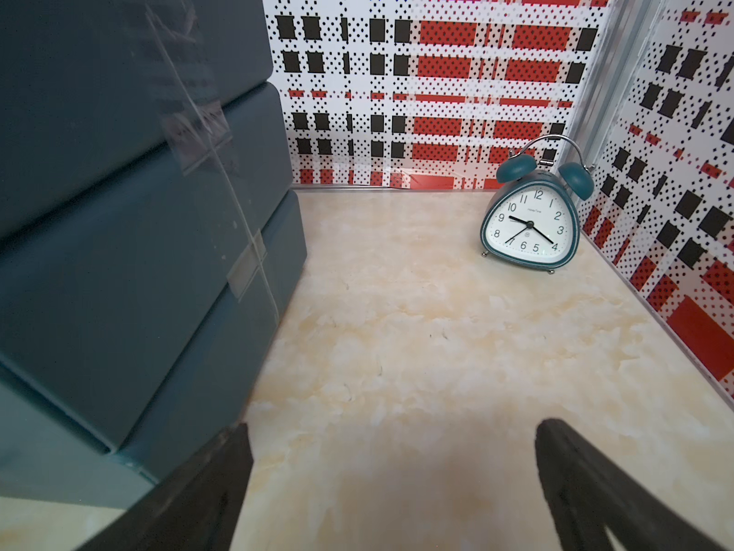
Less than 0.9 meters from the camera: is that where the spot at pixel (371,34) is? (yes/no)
Yes.

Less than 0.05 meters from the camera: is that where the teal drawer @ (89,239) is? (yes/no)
No.

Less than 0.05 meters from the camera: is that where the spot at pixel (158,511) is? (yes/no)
No.

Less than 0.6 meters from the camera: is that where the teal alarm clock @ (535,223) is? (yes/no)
Yes.

